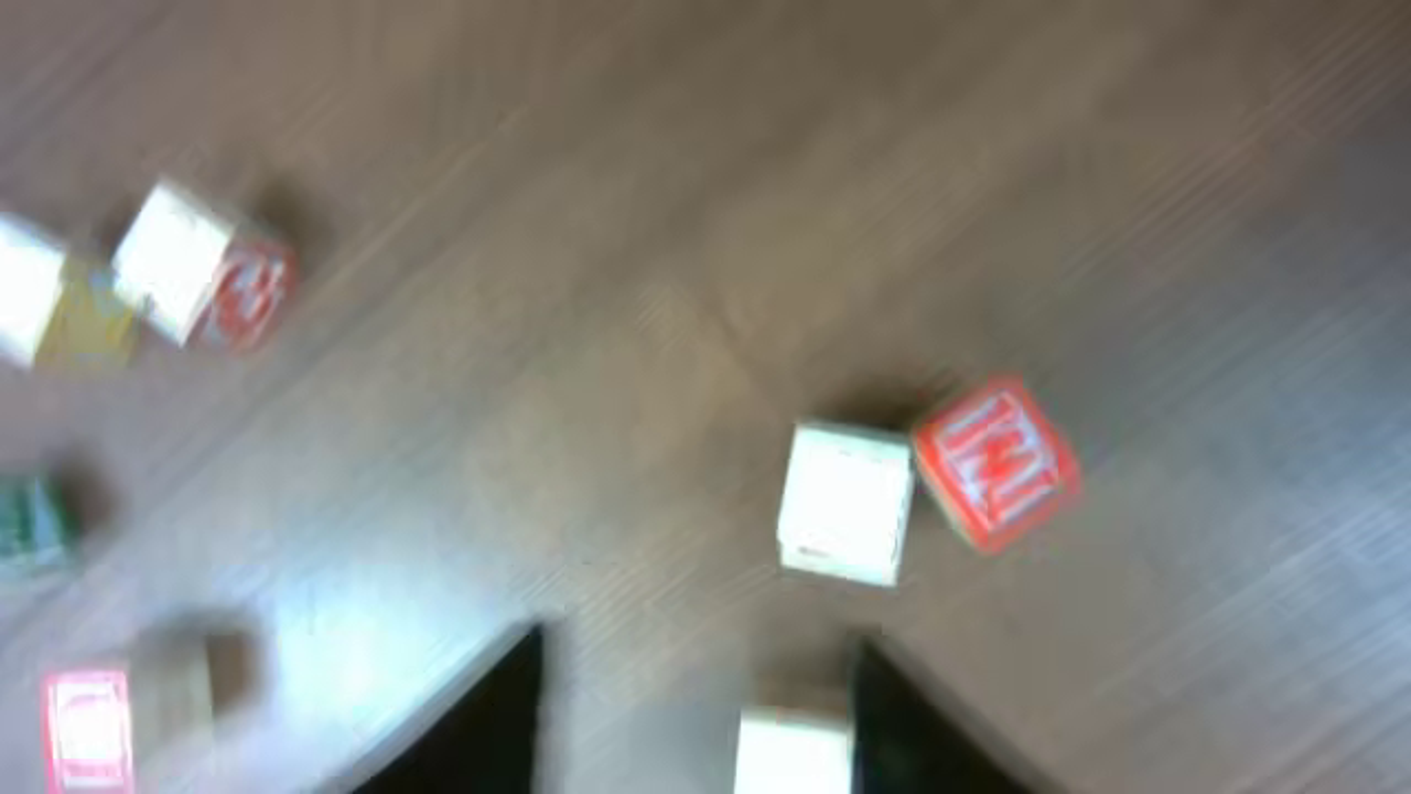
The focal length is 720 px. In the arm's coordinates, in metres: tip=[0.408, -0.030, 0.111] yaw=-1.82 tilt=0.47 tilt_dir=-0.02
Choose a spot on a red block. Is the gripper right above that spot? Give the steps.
Red block: pixel (997, 462)
Spot straight below the gripper: (746, 521)
Error right in the image ≈ 0.065 m
Error up in the image ≈ 0.021 m
Image right, in the arm's axes = (cos(yaw), sin(yaw)) = (cos(-1.82), sin(-1.82)) = (-0.247, -0.969)
Image up, in the arm's axes = (-sin(yaw), cos(yaw)) = (0.969, -0.247)
Move = error right × image right + error up × image up = 0.065 × (-0.247, -0.969) + 0.021 × (0.969, -0.247) = (0.004, -0.068) m
New position = tip + move = (0.408, -0.030) + (0.004, -0.068) = (0.412, -0.098) m
Length of the move = √(0.004² + (-0.068)²) = 0.068 m
Lined up (within 0.02 m)? 0.068 ≥ 0.02, so no
